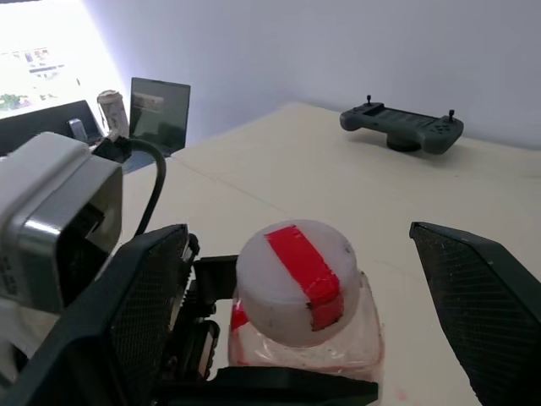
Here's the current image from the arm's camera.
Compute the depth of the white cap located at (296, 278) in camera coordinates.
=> 8.7 cm
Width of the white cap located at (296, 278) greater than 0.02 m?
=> Yep
